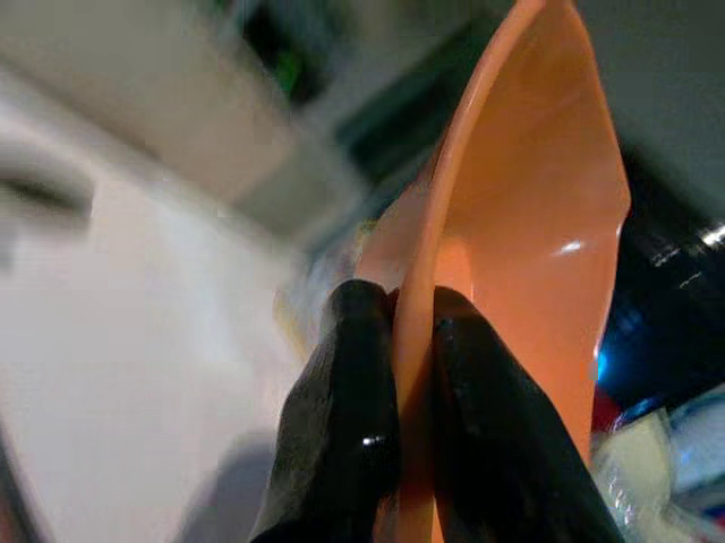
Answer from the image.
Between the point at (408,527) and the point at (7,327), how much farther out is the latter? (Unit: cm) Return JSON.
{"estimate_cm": 13.7}
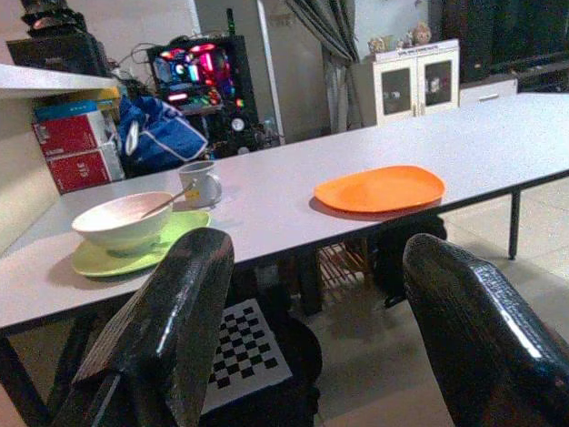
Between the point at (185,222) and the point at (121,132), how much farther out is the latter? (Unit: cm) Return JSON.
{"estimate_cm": 50.8}
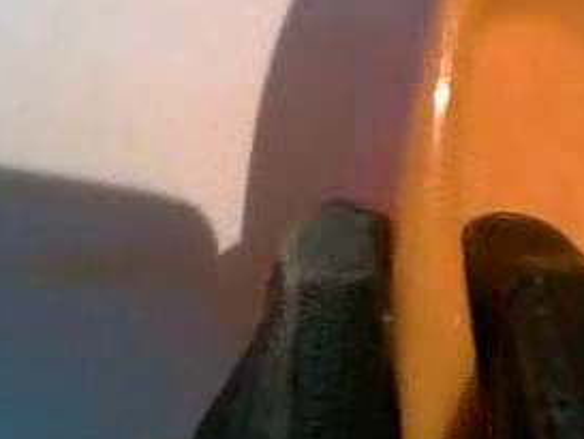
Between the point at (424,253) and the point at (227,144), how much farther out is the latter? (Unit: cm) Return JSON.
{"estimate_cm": 5.3}
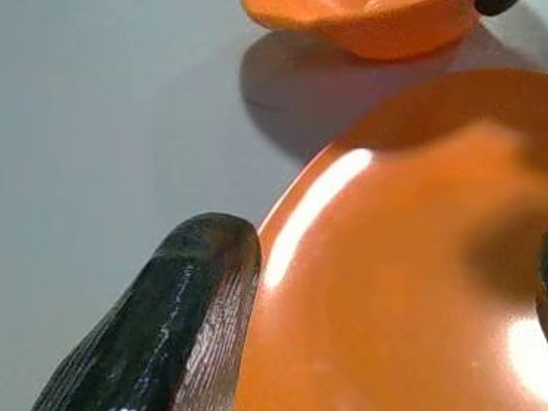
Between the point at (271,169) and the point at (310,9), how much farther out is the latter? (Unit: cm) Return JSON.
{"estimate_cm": 7.5}
